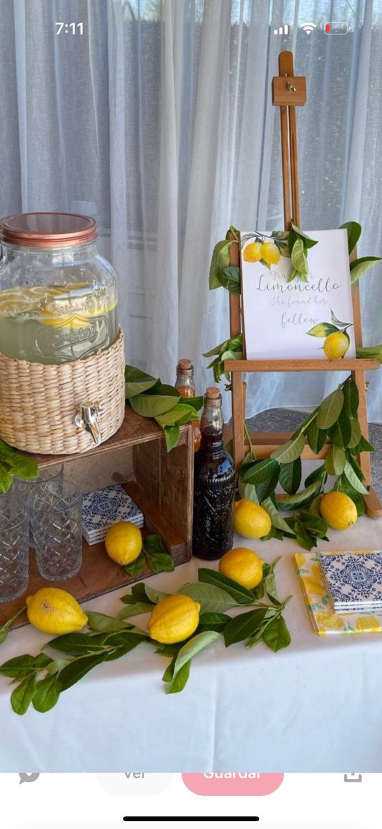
Q: how wide is the white sign on easel, more than 0.3 ft? True or false?
A: True
Q: Estimate the physical length of the dark brown glass bottle located at <212, 486> from the picture. [feet] No need to be exact. Number only.
A: 1
Q: Does the width of the whole lemon located at <54, 611> exceed 0.4 ft? True or false?
A: False
Q: how far away is the whole lemon located at <54, 611> from the dark brown glass bottle located at <212, 486>
[feet] No need to be exact. Number only.
A: 1
